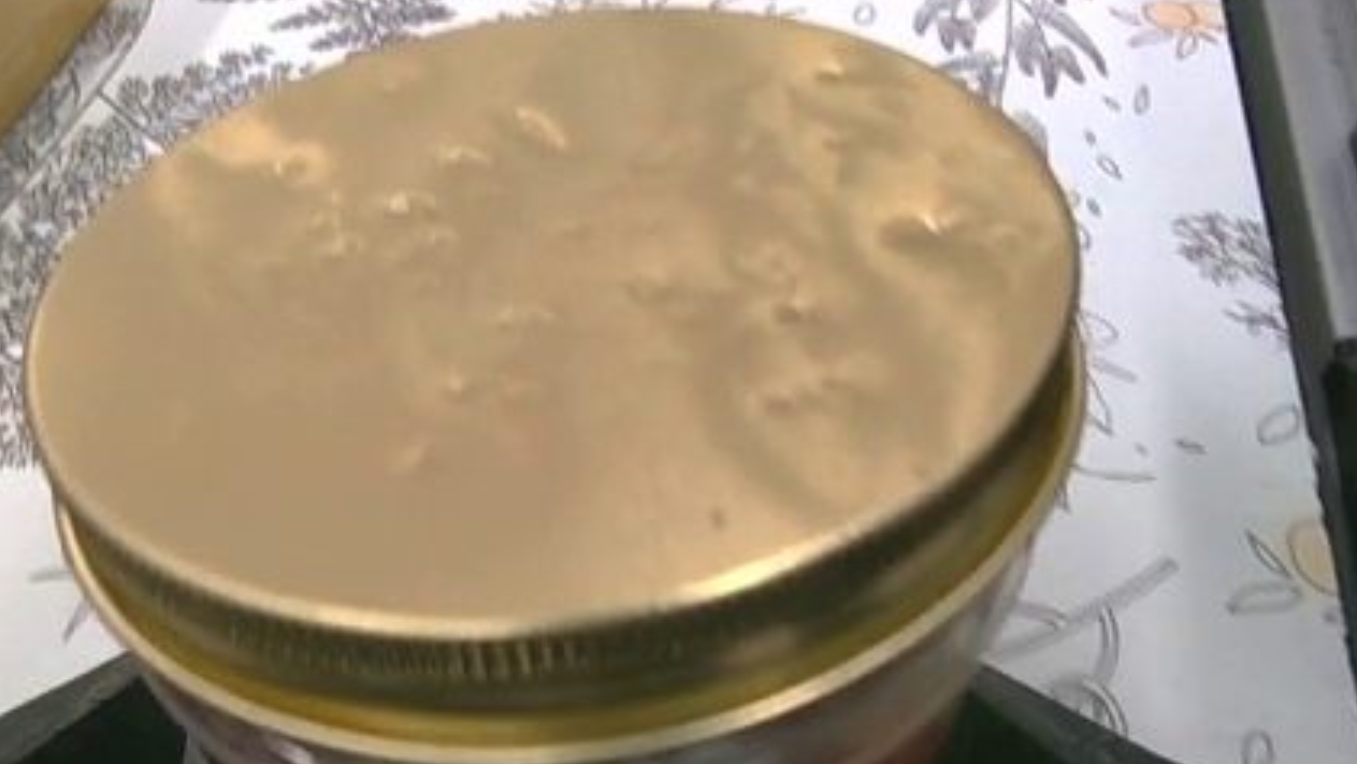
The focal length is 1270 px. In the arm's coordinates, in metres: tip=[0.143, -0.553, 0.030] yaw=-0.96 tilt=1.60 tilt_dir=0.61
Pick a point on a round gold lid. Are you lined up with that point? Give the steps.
Round gold lid: at (559, 343)
Spot straight below the gripper: (552, 683)
Error right in the picture ≈ 0.002 m
Error up in the picture ≈ -0.017 m, ignoring height (the point only appears above the landing spot because of the viewpoint)
Picture right, in the arm's axes = (cos(yaw), sin(yaw)) = (cos(-0.96), sin(-0.96)) = (0.574, -0.819)
Picture up, in the arm's axes = (-sin(yaw), cos(yaw)) = (0.819, 0.574)
Move = error right × picture right + error up × picture up = 0.002 × (0.574, -0.819) + (-0.017) × (0.819, 0.574) = (-0.013, -0.011) m
Goal = tip + move = (0.143, -0.553) + (-0.013, -0.011) = (0.130, -0.564) m
Length of the move = √((-0.013)² + (-0.011)²) = 0.017 m
Lined up (within 0.02 m)? 0.017 < 0.02, so yes
